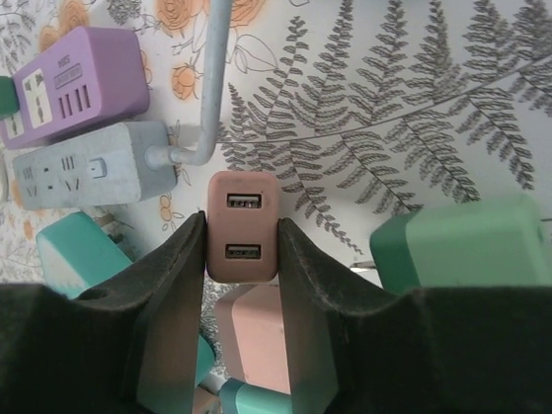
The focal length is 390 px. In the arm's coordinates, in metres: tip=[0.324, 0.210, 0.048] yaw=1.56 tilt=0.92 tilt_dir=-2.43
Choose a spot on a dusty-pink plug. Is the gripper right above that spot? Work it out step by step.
Dusty-pink plug: at (244, 221)
Spot straight below the gripper: (242, 225)
Offset right in the image: about 0.008 m
Offset up in the image: about 0.005 m
Image right, in the arm's axes = (cos(yaw), sin(yaw)) = (cos(1.56), sin(1.56)) = (0.011, 1.000)
Image up, in the arm's axes = (-sin(yaw), cos(yaw)) = (-1.000, 0.011)
Move = offset right * image right + offset up * image up = 0.008 * (0.011, 1.000) + 0.005 * (-1.000, 0.011) = (-0.005, 0.008) m
Goal = tip + move = (0.324, 0.210) + (-0.005, 0.008) = (0.319, 0.218) m
Distance to move = sqrt((-0.005)^2 + 0.008^2) = 0.009 m
Lined up (within 0.02 m)? 0.009 < 0.02, so yes
